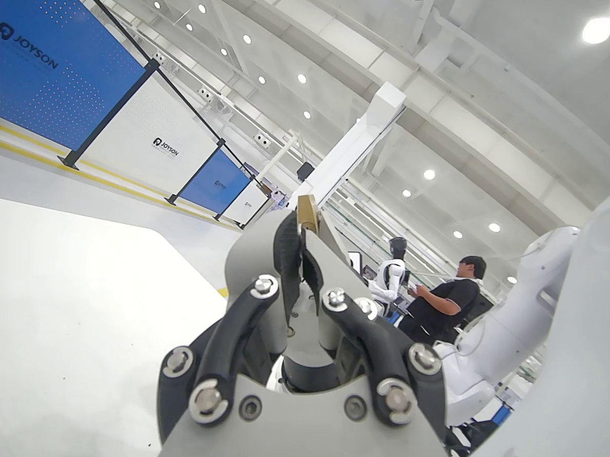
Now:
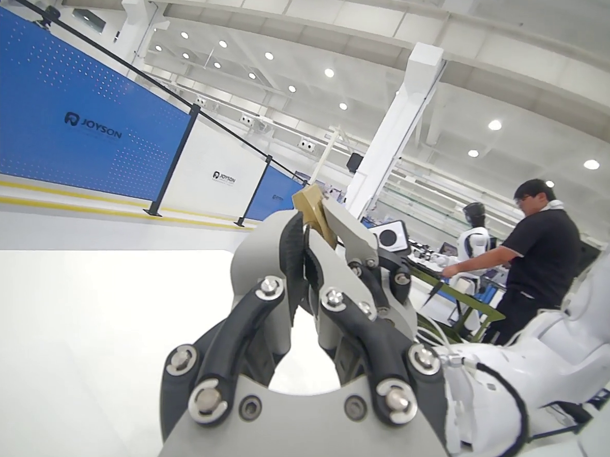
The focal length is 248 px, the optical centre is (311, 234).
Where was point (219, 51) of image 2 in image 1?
[196, 14]
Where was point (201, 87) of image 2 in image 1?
[164, 43]
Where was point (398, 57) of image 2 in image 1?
[367, 88]
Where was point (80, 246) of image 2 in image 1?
out of view
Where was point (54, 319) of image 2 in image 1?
out of view
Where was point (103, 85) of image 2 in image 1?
[55, 7]
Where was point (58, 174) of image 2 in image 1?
out of view
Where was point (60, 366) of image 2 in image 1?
out of view
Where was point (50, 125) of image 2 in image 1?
out of view
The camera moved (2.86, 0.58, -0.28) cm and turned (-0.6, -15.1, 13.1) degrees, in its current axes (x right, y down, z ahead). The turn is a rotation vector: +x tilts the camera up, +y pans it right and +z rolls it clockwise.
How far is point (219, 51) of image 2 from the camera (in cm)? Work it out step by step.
Match in image 1: (196, 14)
Lens distortion: too large to triangulate
Depth ≈ 671.7 cm
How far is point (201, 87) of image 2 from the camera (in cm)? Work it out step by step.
Match in image 1: (164, 43)
Lens distortion: too large to triangulate
Depth ≈ 723.8 cm
